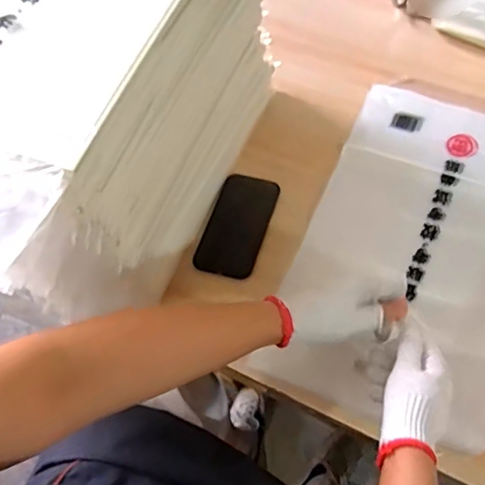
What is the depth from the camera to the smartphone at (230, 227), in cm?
69.1
